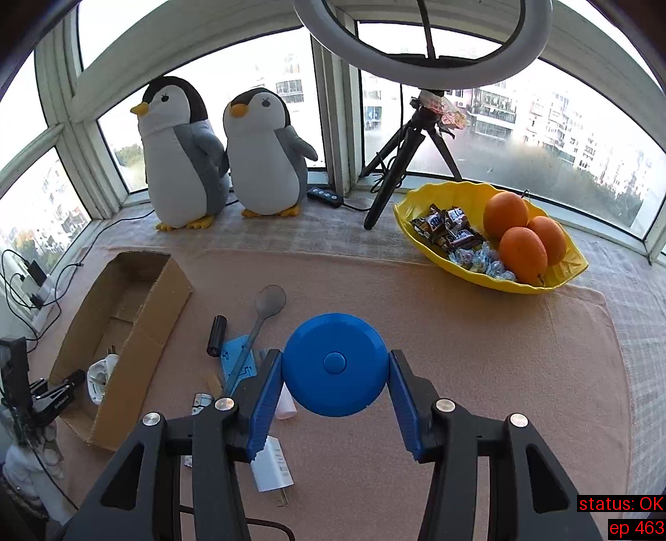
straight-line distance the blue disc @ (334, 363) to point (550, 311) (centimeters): 32.4
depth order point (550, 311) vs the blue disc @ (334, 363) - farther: point (550, 311)
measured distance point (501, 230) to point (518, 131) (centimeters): 21.3
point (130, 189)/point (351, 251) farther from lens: point (130, 189)
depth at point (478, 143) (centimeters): 34.6
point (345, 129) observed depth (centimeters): 34.9
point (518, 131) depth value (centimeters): 30.0
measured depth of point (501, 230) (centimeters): 30.2
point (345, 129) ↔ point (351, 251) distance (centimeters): 20.1
